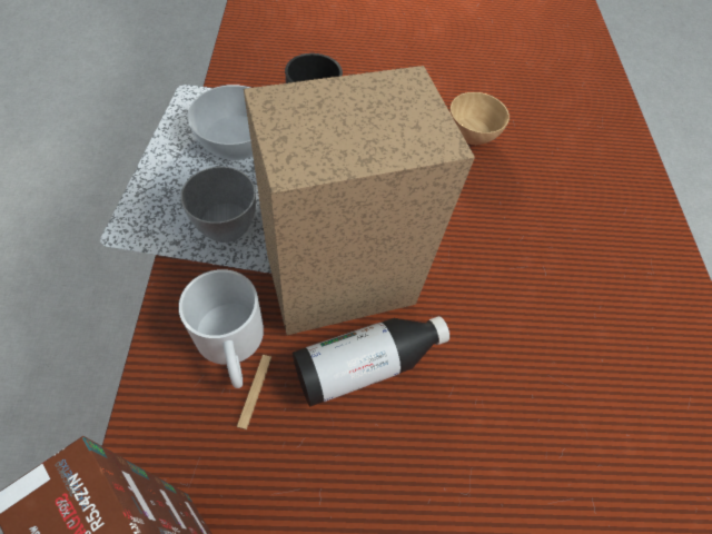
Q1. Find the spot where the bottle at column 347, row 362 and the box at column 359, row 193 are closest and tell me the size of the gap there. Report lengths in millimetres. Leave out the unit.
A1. 25

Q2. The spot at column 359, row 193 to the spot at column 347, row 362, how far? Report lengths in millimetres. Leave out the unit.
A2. 196

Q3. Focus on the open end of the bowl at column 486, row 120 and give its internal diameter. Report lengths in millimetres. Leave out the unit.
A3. 86

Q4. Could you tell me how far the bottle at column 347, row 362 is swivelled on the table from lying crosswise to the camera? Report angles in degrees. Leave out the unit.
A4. 22

